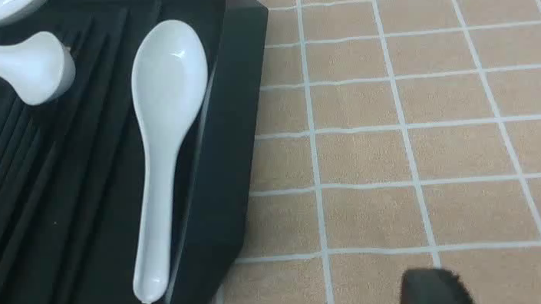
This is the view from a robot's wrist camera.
estimated depth of the tray located at (219,172) (mm)	327
direct distance the tray located at (219,172)–pixel (195,291) (mm)	60
pixel (298,111) → pixel (264,252) length (mm)	99
which farther pixel (517,104) vs pixel (264,252)	pixel (517,104)
depth reading for pixel (252,52) (mm)	391
pixel (195,291) depth value (mm)	295
depth to pixel (136,107) (mm)	376
pixel (540,90) camera depth (mm)	393
